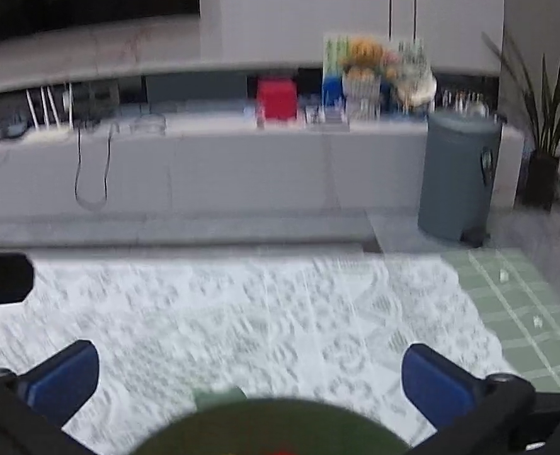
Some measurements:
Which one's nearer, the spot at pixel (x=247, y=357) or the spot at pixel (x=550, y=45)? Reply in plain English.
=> Of the two, the spot at pixel (x=247, y=357) and the spot at pixel (x=550, y=45), the one nearest the camera is the spot at pixel (x=247, y=357).
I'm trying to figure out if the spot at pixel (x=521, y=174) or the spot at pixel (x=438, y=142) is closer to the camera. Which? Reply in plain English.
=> Between the spot at pixel (x=521, y=174) and the spot at pixel (x=438, y=142), the lens is nearest to the spot at pixel (x=438, y=142).
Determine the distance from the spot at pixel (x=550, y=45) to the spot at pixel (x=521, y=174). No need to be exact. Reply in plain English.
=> The distance of the spot at pixel (x=550, y=45) from the spot at pixel (x=521, y=174) is about 0.6 meters.
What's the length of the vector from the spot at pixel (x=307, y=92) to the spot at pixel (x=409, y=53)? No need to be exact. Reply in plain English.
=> The direct distance between the spot at pixel (x=307, y=92) and the spot at pixel (x=409, y=53) works out to 0.4 meters.
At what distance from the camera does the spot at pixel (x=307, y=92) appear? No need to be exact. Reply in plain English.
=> The spot at pixel (x=307, y=92) sits 1.8 meters from the camera.
